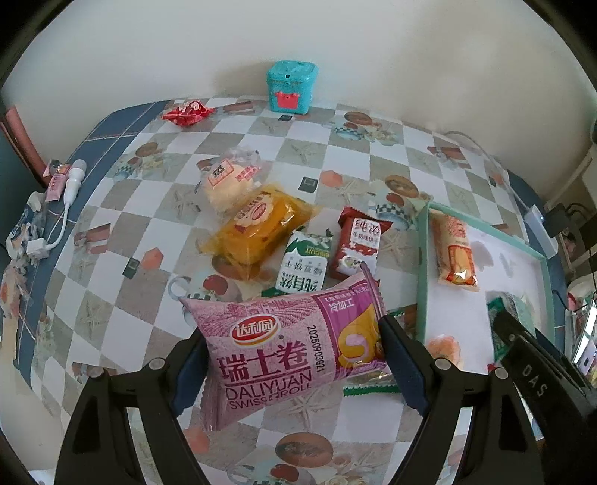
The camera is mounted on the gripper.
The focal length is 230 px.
Along the camera's viewing axis, the pink-purple Swiss roll packet at (294, 347) is 84 millimeters out.
Between the teal cube-shaped box at (292, 86) and the checkered counter at (141, 224), the lens is nearest to the checkered counter.
The vector from the checkered counter at (141, 224) to the pink-purple Swiss roll packet at (294, 347) has a length of 272 millimeters.
distance from the teal cube-shaped box at (292, 86) to the spot at (194, 90) is roughly 268 millimeters
Of the spot at (285, 60) and the spot at (434, 298), the one farther from the camera is the spot at (285, 60).
